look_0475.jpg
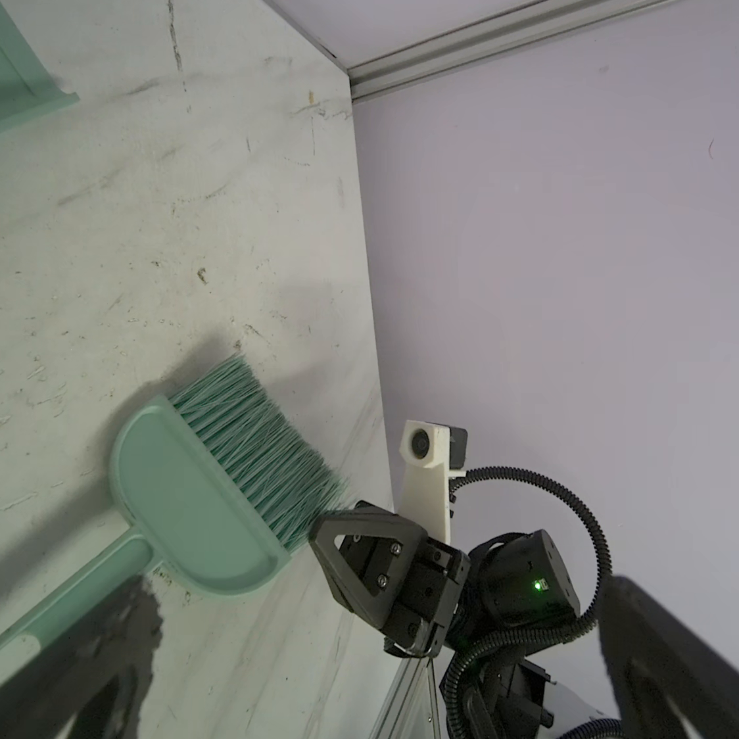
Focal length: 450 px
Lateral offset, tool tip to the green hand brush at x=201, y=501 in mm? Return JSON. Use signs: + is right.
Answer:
{"right_mm": -108}
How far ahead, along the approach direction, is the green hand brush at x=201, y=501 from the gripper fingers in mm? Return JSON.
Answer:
{"estimate_mm": 143}
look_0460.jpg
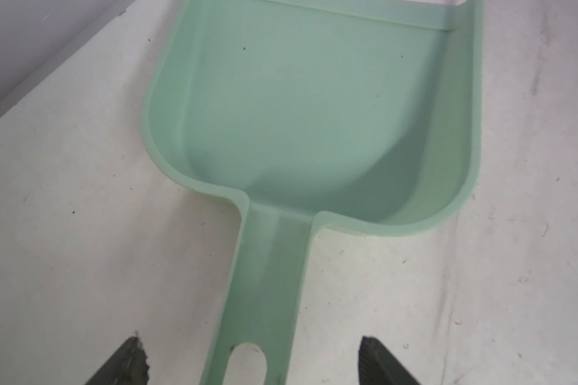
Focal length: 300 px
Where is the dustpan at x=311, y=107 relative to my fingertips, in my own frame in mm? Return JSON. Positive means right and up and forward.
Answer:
{"right_mm": 31, "up_mm": 52, "forward_mm": 92}
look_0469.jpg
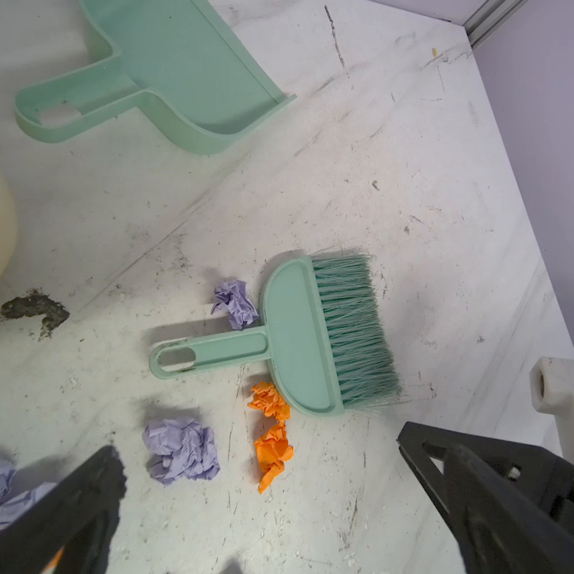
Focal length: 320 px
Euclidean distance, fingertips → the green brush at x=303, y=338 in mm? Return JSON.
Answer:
{"estimate_mm": 170}
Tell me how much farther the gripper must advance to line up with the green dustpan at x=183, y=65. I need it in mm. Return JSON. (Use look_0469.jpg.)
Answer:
{"estimate_mm": 249}
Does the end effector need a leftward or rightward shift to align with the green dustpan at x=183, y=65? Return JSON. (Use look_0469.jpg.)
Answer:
{"estimate": "left"}
